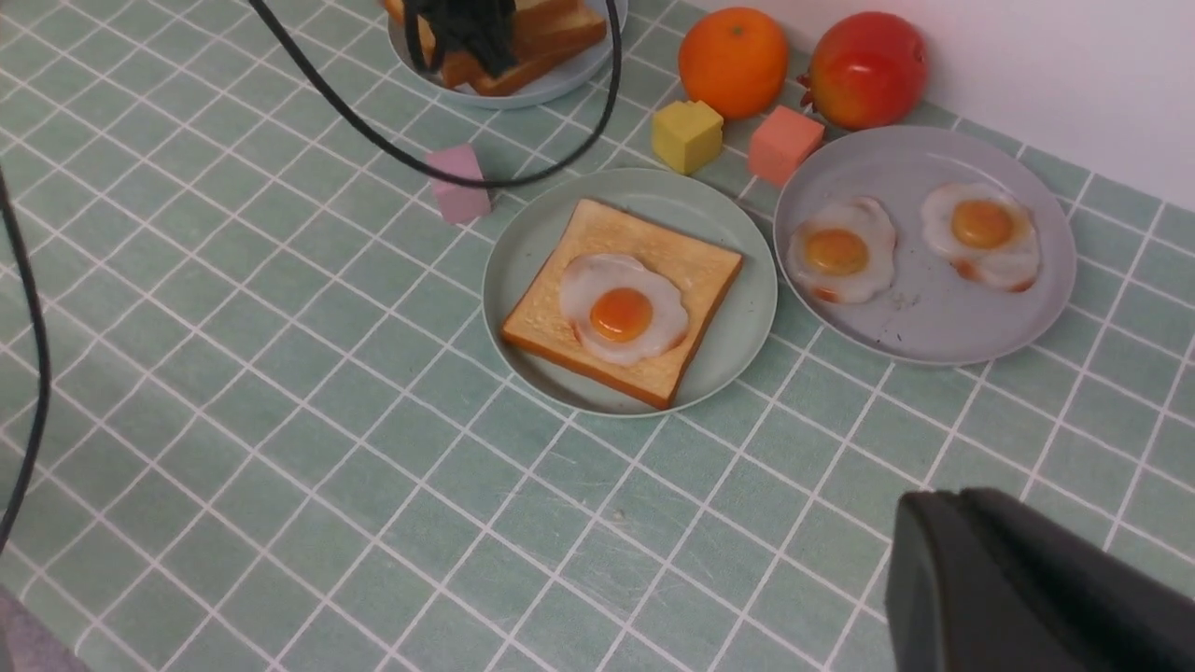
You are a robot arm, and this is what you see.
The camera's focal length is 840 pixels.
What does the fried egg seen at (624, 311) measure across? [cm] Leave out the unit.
7.0
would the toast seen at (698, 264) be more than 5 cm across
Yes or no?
yes
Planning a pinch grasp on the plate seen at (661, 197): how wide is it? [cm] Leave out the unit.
18.6
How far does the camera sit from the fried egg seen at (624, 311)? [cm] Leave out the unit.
51.5
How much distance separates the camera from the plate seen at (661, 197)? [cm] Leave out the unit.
58.0
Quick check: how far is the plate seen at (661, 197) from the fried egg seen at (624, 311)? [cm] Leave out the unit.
10.7
